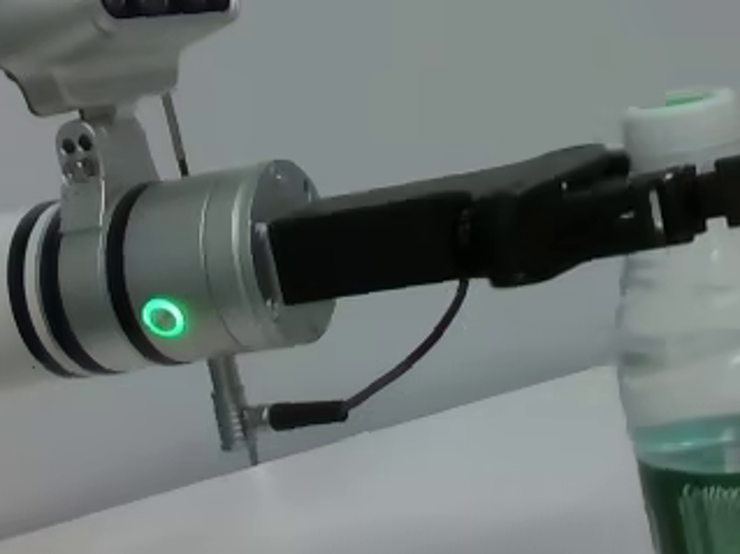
1. What's the range from the camera to the cap at [676, 117]?
A) 201 mm
B) 374 mm
C) 108 mm
B)
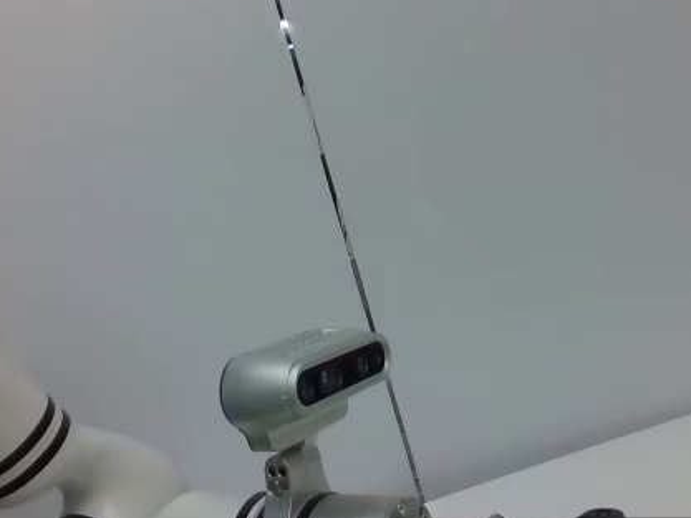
2. What's the range from the camera to the point at [28, 73]?
A) 815 mm
B) 439 mm
A)
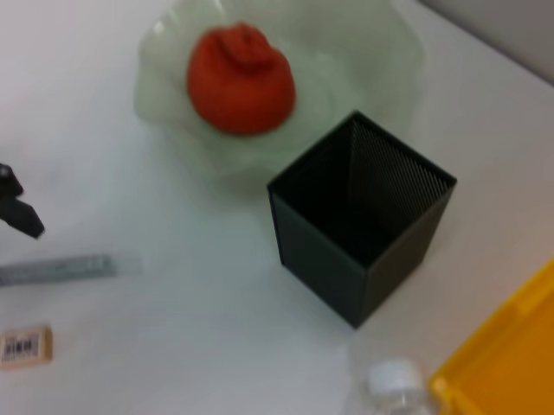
3. What's the range from the camera to the point at [156, 98]?
A) 213 mm
B) 394 mm
B)
